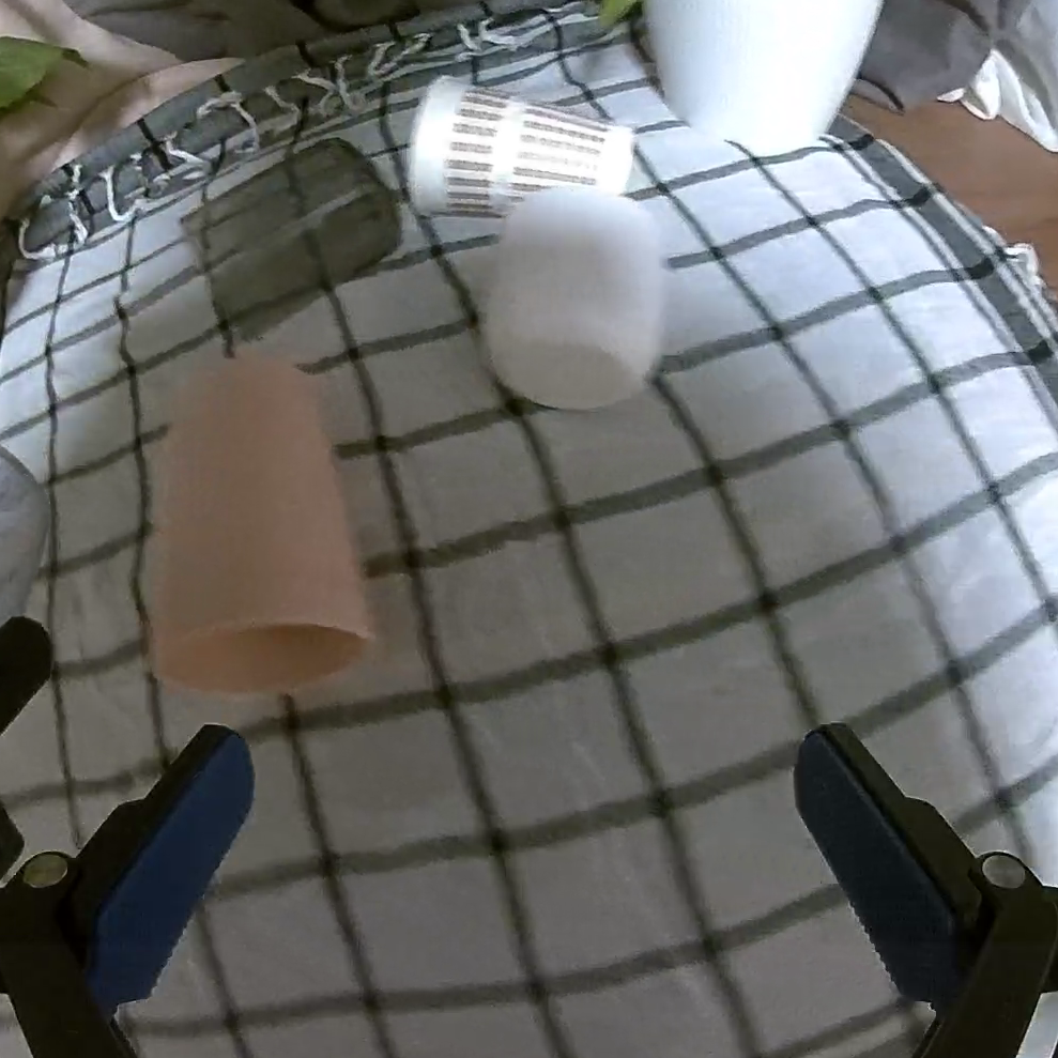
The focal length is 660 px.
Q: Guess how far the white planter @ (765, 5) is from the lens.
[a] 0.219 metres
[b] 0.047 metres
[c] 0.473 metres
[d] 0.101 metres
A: a
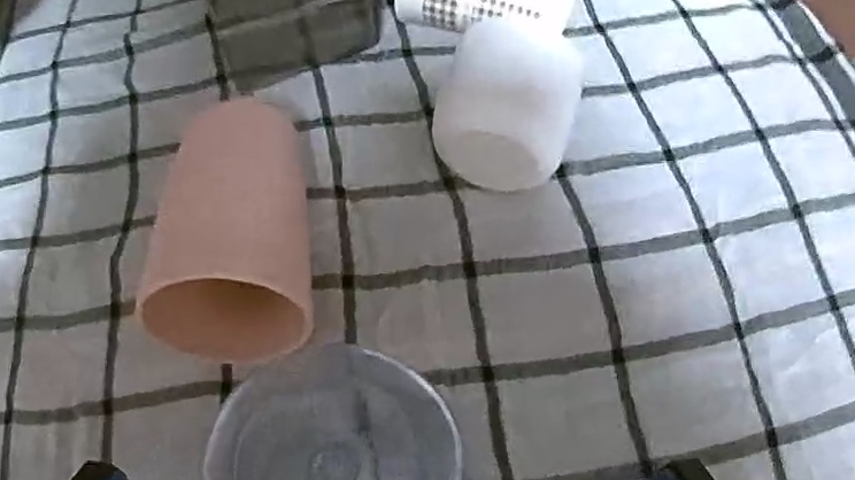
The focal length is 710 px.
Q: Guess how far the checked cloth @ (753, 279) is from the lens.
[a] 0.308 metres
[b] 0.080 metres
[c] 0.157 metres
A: a
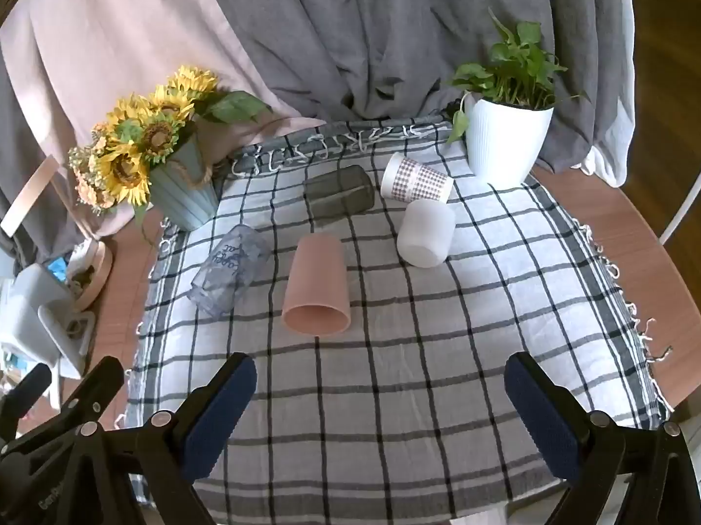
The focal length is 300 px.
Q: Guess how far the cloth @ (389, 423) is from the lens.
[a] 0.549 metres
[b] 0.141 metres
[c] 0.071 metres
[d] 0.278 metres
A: d
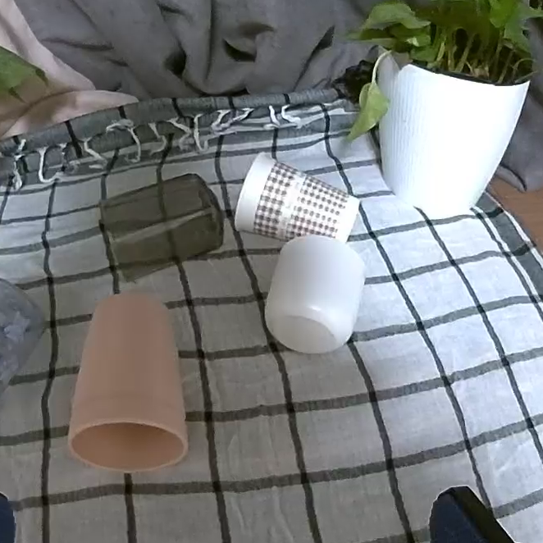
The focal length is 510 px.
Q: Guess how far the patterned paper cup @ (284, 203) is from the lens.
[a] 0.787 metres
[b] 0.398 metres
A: b
